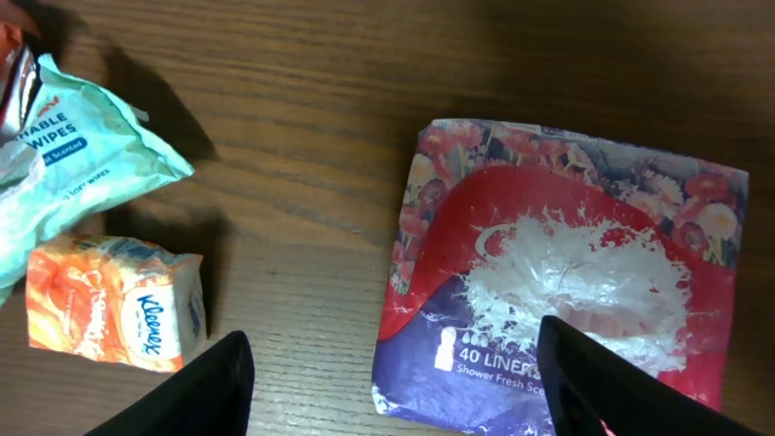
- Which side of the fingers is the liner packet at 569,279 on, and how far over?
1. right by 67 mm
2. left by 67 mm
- 1.
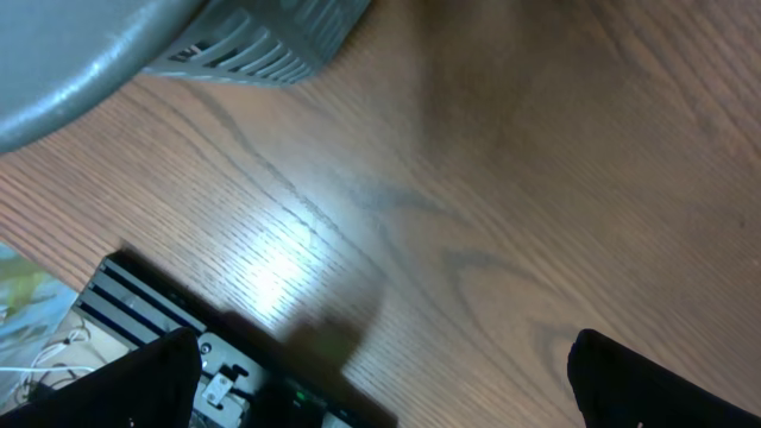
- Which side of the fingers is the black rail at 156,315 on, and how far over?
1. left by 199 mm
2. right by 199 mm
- 1.
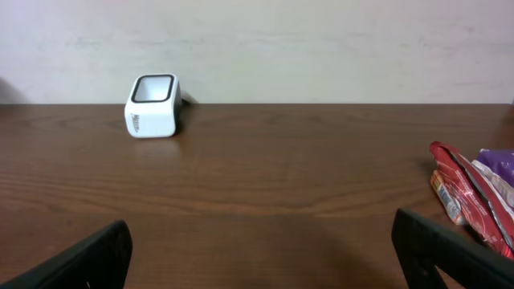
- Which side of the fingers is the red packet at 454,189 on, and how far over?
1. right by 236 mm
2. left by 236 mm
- 1.
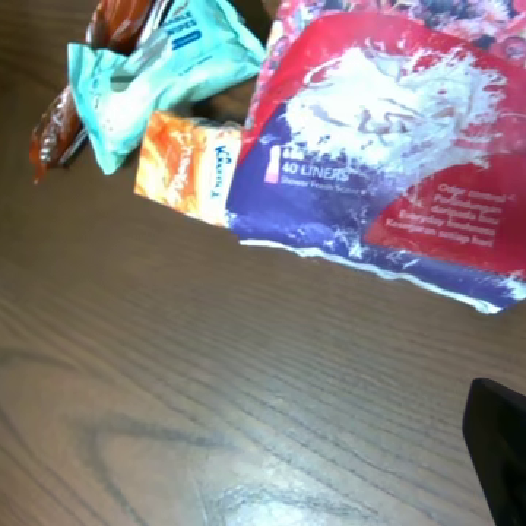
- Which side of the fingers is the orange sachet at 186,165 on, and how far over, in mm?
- left by 15 mm
